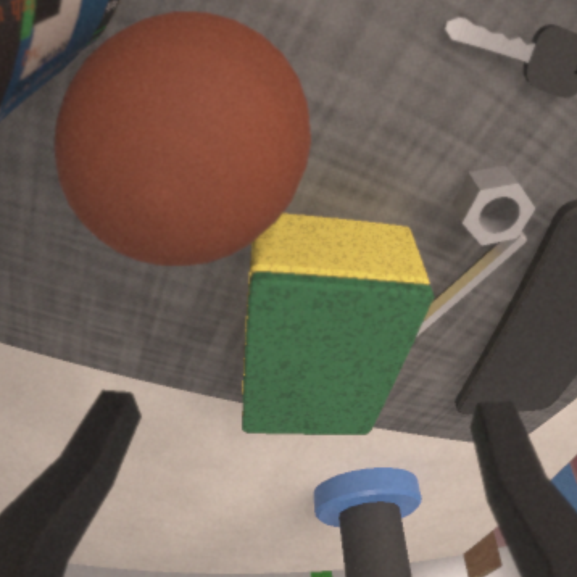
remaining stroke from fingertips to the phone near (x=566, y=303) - 11 centimetres.
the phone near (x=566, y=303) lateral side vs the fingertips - Right.
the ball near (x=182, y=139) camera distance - 8 centimetres.
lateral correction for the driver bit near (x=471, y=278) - Right.
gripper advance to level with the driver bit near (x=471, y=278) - 10 centimetres.
